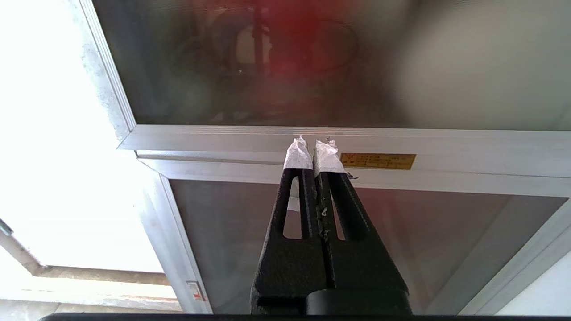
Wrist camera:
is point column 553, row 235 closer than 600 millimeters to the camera Yes
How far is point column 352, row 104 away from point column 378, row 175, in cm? 9.1 centimeters
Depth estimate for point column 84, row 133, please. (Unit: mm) 596 millimeters
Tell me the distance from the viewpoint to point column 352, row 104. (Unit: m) 0.302 meters
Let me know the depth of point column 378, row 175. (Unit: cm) 33.3 centimeters
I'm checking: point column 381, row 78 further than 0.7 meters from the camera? No
